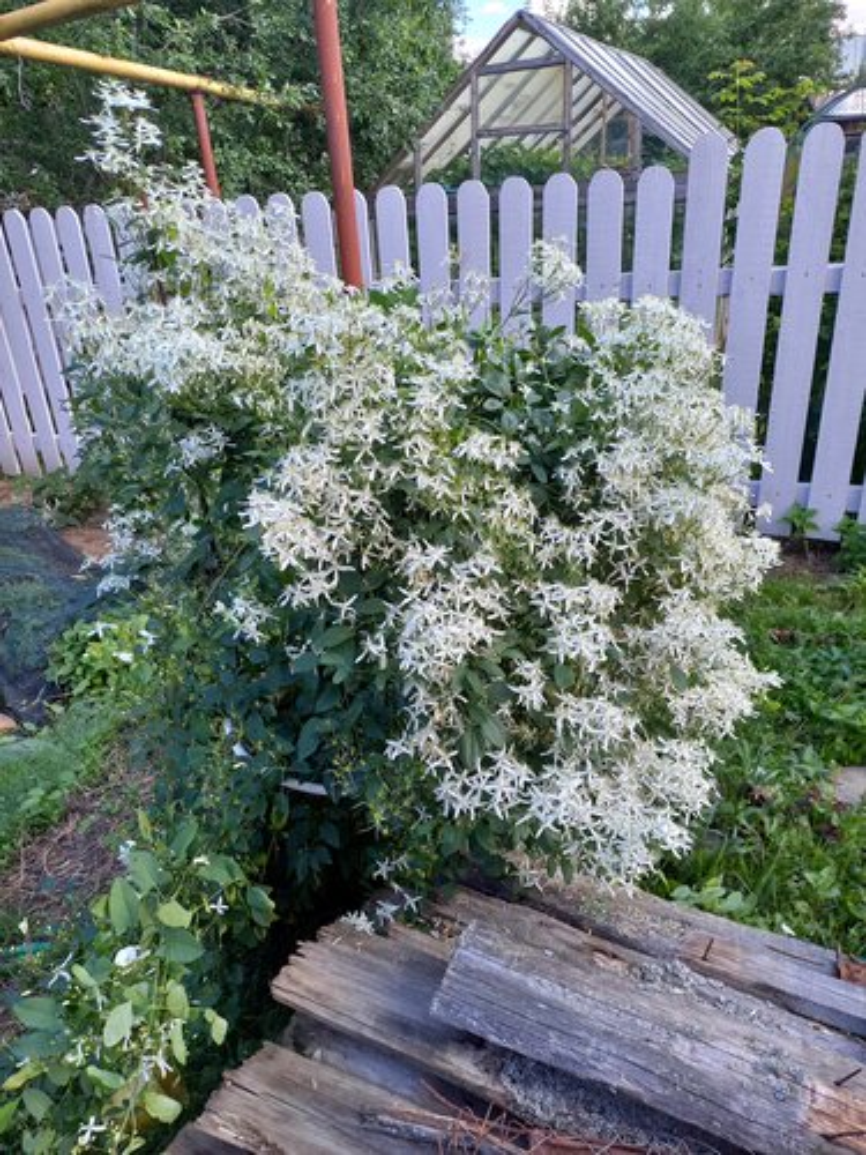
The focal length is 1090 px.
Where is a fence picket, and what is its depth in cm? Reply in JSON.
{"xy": [802, 319], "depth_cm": 310.4}
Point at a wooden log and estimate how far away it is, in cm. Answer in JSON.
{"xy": [389, 1001], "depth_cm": 178.5}
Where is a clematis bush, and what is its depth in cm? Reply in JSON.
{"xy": [421, 546], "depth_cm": 173.3}
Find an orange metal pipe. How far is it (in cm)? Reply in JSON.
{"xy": [204, 142], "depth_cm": 403.6}
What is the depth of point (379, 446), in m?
1.74
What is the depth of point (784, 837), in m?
2.18
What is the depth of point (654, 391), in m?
1.88
